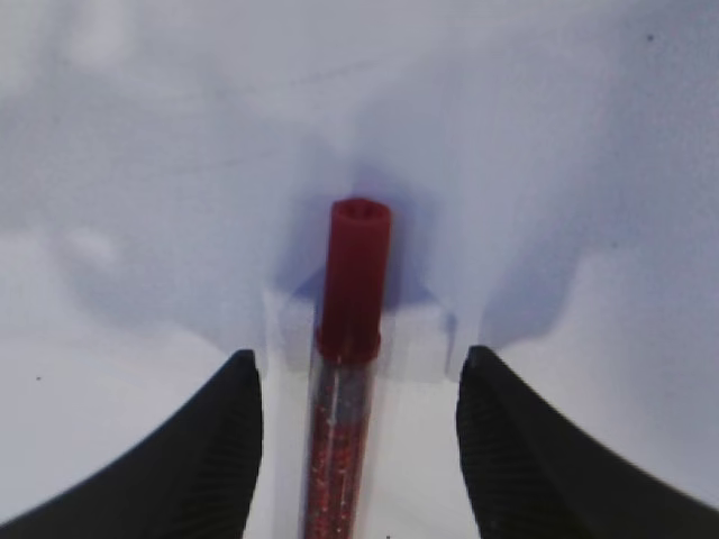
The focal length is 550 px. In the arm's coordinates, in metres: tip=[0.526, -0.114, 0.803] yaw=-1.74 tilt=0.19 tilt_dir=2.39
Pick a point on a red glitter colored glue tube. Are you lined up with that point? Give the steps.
Red glitter colored glue tube: pixel (346, 383)
Spot straight below the gripper: (356, 364)
Error right in the picture ≈ -0.002 m
Error up in the picture ≈ 0.001 m
Picture right, in the arm's axes = (cos(yaw), sin(yaw)) = (cos(-1.74), sin(-1.74)) = (-0.168, -0.986)
Picture up, in the arm's axes = (-sin(yaw), cos(yaw)) = (0.986, -0.168)
Move = error right × picture right + error up × picture up = -0.002 × (-0.168, -0.986) + 0.001 × (0.986, -0.168) = (0.001, 0.002) m
Goal = tip + move = (0.526, -0.114) + (0.001, 0.002) = (0.527, -0.112) m
Distance to move = √(0.001² + 0.002²) = 0.002 m
Lined up (within 0.02 m)? 0.002 < 0.02, so yes
